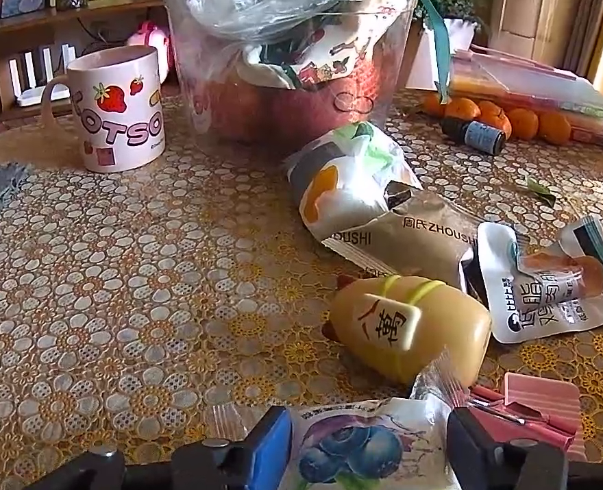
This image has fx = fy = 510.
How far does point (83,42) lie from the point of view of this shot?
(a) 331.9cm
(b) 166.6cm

b

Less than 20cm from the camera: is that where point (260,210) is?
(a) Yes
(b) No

b

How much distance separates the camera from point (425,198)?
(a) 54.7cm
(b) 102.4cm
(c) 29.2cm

c

